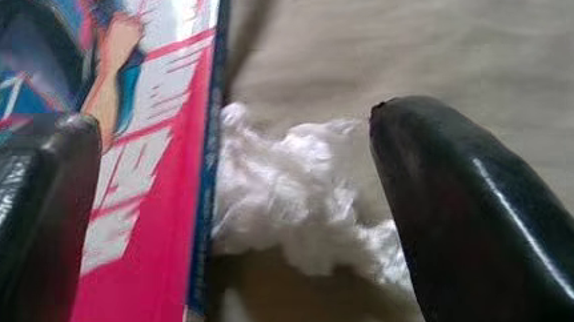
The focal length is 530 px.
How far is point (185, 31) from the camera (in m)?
0.198
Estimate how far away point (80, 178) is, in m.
0.085
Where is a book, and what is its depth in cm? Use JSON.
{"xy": [16, 7], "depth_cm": 21.9}
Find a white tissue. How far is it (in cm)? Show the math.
Position in the image: (288, 193)
Edge pixels: (306, 273), (327, 122)
Size in pixels = √((327 − 306)² + (273 − 122)²) = 152 px
True size ≈ 4.7 cm
Distance = focal length × true size / size in pixels = 530 × 4.7 / 152 = 16.4 cm
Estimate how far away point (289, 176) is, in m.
0.154
